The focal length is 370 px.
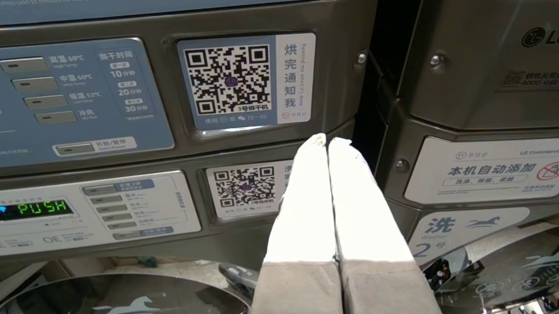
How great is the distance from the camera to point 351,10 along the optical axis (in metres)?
0.278

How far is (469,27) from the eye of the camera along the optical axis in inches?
11.54

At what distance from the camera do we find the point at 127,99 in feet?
0.953

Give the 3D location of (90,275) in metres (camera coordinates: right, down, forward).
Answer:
(-0.247, 0.156, 0.494)

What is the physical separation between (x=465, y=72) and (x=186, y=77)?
230mm

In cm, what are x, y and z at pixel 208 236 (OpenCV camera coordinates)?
(-8.5, 9.5, 44.7)

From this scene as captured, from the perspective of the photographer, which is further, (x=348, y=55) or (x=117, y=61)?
(x=348, y=55)

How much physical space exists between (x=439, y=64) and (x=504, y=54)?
49mm

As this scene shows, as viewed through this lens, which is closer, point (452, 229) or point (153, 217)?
point (153, 217)

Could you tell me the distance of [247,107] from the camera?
0.318 m

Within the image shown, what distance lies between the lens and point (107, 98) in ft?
0.943

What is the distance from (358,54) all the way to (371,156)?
0.188 m

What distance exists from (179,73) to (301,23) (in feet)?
0.313

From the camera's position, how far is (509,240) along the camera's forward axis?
1.816 ft

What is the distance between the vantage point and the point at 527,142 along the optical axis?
1.247 feet

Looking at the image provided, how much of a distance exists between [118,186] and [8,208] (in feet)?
0.354

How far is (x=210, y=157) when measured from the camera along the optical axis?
354 mm

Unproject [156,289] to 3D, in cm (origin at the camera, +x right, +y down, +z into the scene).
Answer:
(-18.7, 20.2, 57.1)

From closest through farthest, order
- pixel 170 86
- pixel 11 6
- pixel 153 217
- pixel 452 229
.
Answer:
pixel 11 6 < pixel 170 86 < pixel 153 217 < pixel 452 229

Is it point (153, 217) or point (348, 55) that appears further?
point (153, 217)

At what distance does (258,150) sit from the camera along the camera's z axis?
0.356 m

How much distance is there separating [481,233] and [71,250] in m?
0.523

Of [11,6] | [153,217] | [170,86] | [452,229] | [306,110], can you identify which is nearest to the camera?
[11,6]
